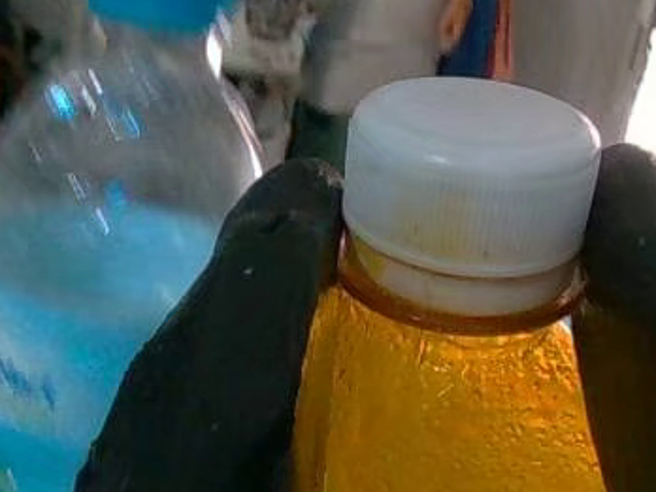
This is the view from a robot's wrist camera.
the white cap how wide
Use cm.
=> 2.6
